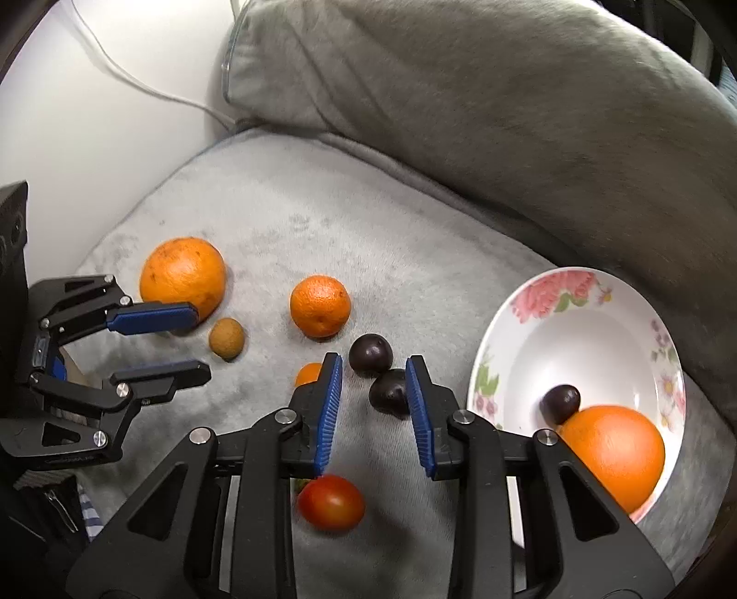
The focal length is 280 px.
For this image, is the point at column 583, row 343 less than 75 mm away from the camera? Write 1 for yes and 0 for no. 0
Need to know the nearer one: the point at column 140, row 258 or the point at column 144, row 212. the point at column 140, row 258
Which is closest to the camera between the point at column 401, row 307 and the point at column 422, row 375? the point at column 422, row 375
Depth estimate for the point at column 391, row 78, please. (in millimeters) 174 mm
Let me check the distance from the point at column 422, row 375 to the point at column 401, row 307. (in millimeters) 82 mm
